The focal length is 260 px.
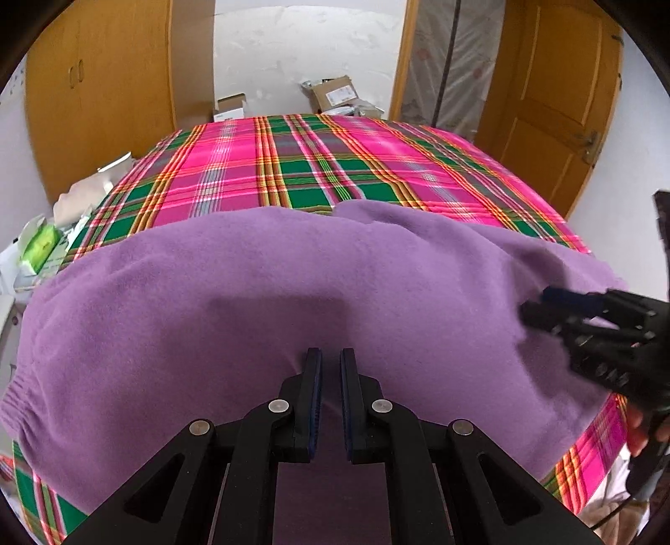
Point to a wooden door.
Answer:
(557, 97)

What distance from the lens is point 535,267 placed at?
0.581ft

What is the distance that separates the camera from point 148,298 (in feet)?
0.403

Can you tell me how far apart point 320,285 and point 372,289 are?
0.028 m

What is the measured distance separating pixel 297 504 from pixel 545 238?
391 millimetres

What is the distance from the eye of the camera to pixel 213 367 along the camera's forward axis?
0.113 metres

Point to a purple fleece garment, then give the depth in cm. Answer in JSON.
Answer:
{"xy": [260, 302], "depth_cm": 13.0}

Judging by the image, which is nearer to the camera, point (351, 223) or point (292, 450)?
point (292, 450)

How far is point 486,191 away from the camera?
0.326 meters

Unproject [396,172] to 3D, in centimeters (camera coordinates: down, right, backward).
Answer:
(-15.3, 8.3, -31.2)

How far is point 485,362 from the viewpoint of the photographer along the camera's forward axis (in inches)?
4.95

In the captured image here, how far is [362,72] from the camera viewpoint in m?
1.002

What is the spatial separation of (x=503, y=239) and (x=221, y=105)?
4.620 ft

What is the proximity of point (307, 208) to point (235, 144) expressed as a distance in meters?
0.244

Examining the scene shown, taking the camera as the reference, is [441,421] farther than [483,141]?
No

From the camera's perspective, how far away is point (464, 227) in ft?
0.566

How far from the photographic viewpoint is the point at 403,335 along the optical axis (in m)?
0.129

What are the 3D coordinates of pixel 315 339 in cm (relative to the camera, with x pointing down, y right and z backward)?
(2.5, -0.9, -12.5)

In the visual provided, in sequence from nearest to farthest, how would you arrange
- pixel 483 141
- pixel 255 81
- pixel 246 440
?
pixel 246 440, pixel 255 81, pixel 483 141
